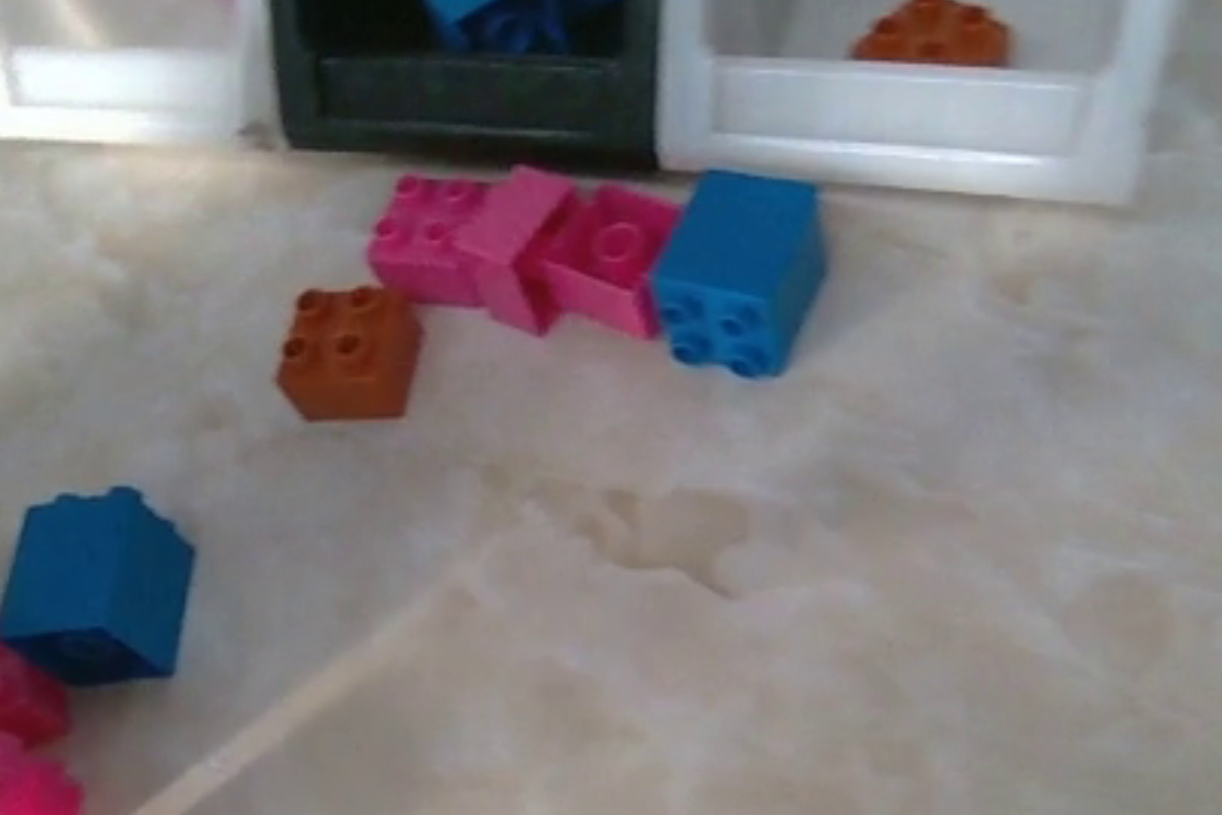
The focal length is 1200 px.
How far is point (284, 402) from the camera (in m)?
0.349
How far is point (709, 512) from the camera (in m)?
0.300
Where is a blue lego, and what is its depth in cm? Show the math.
Location: (740, 266)
Opposite edges: (718, 366), (759, 179)
Size in the image = sqrt((759 - 718)**2 + (366 - 179)**2) = 191 px
Actual size ~ 4.8 cm
Distance = focal length * actual size / size in the image = 1200 * 4.8 / 191 = 30.2 cm
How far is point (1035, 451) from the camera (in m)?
0.288
